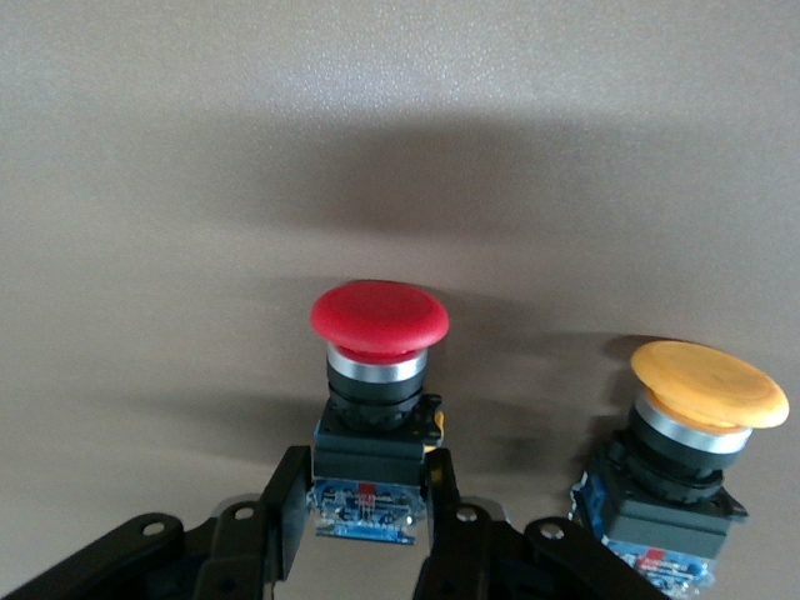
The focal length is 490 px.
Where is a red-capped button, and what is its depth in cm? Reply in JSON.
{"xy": [379, 321], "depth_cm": 13.7}
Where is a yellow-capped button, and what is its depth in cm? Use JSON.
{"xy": [701, 381], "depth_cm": 13.7}
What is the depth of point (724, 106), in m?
0.13
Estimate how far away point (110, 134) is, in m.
0.15
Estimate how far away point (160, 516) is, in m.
0.11
